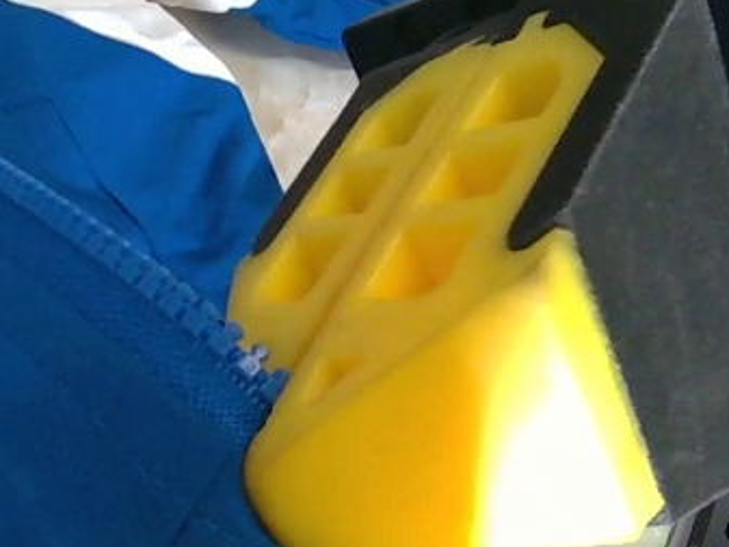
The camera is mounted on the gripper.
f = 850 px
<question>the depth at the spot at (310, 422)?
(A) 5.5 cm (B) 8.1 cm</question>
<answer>(B)</answer>
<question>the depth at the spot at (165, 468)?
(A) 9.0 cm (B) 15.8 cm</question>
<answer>(A)</answer>
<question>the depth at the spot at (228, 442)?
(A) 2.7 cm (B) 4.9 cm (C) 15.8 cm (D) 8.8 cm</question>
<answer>(D)</answer>
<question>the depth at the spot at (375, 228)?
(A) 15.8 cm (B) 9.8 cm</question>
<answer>(B)</answer>
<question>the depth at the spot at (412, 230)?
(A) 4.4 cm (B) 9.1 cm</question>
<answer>(B)</answer>
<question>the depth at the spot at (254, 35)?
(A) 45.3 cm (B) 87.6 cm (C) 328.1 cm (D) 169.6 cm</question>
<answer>(A)</answer>
